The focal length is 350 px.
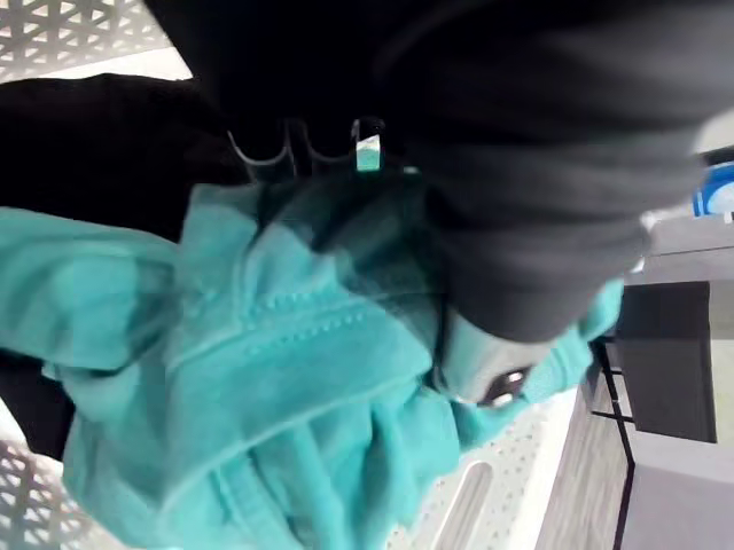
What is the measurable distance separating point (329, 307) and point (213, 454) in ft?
0.118

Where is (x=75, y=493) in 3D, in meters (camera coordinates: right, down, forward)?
(-0.071, 0.048, 0.080)

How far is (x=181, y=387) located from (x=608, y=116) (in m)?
0.107

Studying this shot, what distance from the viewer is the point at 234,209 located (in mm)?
81

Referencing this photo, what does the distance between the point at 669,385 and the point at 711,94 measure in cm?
218.5

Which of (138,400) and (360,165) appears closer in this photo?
(138,400)

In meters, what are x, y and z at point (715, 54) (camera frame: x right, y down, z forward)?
(0.069, -0.048, 0.069)

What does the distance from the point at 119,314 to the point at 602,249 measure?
10.3cm

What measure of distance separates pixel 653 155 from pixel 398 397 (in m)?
0.084

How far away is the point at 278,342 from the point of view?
74 mm

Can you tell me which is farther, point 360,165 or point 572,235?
point 360,165

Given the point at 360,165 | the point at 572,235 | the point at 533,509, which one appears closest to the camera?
the point at 572,235

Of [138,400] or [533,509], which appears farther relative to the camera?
[533,509]

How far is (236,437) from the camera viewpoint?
0.068 metres

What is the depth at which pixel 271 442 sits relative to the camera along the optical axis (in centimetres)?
7.3

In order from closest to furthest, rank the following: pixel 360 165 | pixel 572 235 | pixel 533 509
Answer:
pixel 572 235, pixel 360 165, pixel 533 509

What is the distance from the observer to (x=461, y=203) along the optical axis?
0.228 ft

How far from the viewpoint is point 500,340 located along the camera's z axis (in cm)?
8.2

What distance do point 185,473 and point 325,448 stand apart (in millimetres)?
27

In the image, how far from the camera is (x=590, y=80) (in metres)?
0.072

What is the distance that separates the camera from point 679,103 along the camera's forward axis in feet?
0.241

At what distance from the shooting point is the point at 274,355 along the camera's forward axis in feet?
0.243

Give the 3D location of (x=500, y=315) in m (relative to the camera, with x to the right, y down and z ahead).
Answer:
(0.028, 0.007, 0.078)
